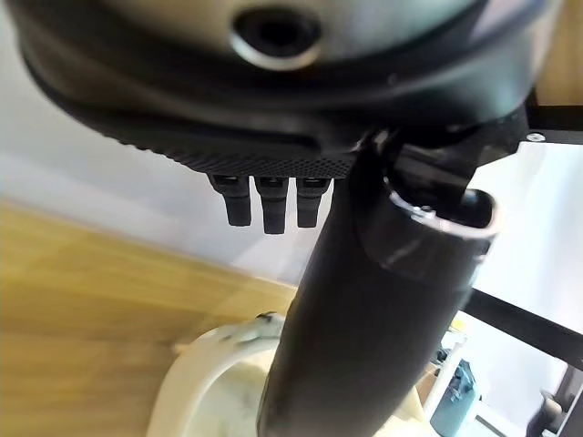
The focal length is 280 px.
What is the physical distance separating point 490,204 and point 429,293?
25 mm

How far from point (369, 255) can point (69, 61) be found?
0.207ft

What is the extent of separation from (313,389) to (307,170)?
63 mm

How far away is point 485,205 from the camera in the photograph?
0.065 metres

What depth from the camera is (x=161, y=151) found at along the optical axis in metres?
0.061

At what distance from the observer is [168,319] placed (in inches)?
9.03

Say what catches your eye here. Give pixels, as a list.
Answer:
- cream slipper [214, 383]

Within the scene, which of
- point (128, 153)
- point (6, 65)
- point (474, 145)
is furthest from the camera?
point (128, 153)

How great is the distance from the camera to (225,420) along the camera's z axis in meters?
0.177

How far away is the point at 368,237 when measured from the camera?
0.061m

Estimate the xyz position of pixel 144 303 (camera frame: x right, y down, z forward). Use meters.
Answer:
(-0.124, 0.057, 0.215)

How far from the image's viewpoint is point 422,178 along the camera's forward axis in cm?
6.2

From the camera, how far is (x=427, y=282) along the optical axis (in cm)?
6.0

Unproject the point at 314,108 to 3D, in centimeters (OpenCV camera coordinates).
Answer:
(0.2, -2.1, 4.9)

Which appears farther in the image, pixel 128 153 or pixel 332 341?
pixel 128 153

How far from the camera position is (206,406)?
17.7 cm

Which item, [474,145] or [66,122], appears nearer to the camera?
[474,145]

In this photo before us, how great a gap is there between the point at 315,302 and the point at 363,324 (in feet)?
0.044
